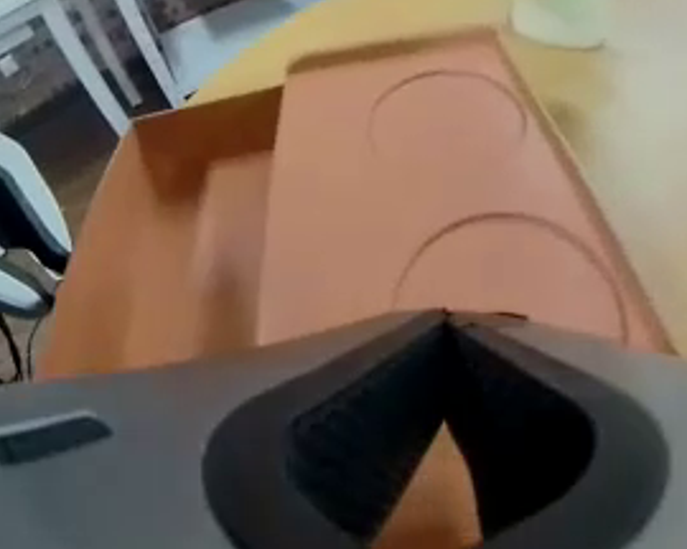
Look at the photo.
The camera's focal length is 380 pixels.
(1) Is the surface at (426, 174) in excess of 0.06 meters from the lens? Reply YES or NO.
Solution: YES
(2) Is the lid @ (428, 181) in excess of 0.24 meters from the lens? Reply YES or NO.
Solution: NO
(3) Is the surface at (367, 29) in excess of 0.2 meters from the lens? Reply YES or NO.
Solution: YES
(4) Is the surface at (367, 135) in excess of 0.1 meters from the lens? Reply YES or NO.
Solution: YES
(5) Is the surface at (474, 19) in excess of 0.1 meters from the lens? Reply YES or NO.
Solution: YES
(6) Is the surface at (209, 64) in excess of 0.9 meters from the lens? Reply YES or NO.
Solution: YES
